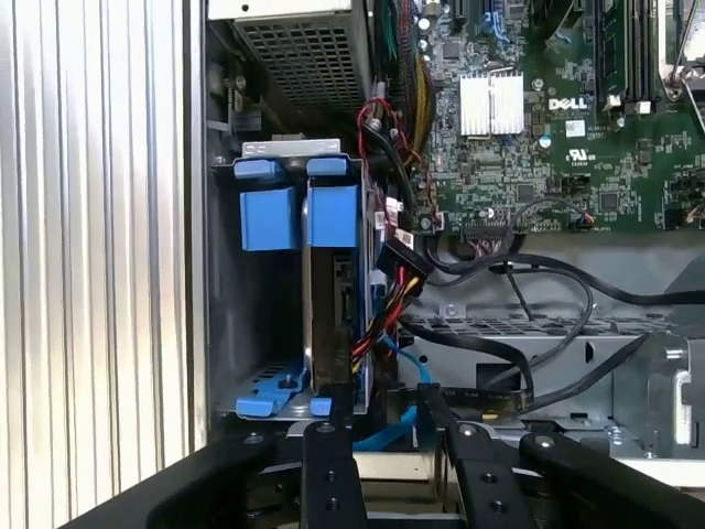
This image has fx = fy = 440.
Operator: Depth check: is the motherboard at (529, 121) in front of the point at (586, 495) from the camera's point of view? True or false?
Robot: false
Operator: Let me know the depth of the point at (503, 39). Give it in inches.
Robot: ~11.7 inches
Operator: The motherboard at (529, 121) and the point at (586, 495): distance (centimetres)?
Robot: ~28.7 centimetres
